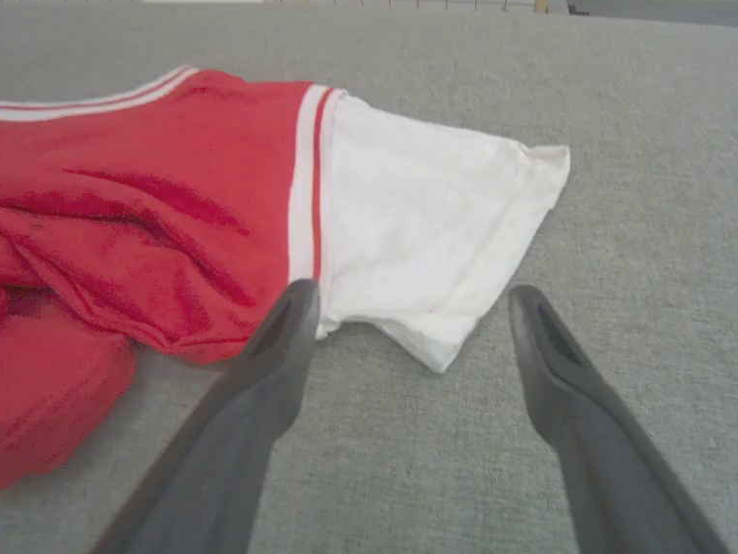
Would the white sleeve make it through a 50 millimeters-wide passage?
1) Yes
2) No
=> 2)
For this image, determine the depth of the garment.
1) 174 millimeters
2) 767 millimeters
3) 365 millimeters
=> 1)
